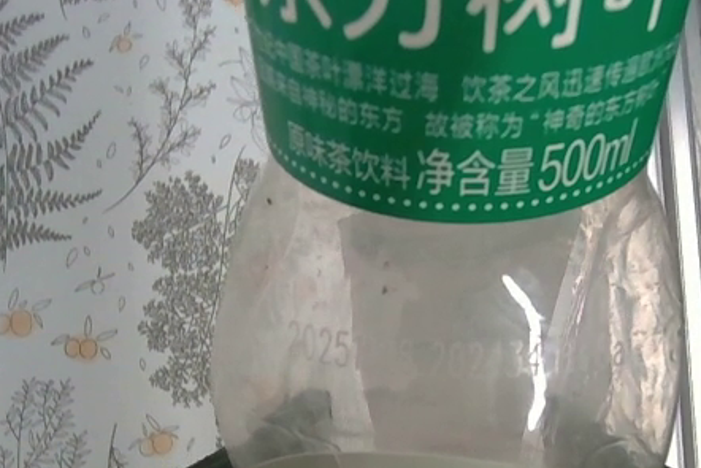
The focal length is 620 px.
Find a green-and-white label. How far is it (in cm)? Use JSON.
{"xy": [463, 84], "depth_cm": 4.7}
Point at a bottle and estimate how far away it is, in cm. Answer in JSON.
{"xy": [446, 346], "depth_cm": 6.1}
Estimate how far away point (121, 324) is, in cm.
31.4
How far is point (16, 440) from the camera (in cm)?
30.6
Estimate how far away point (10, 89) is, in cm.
32.5
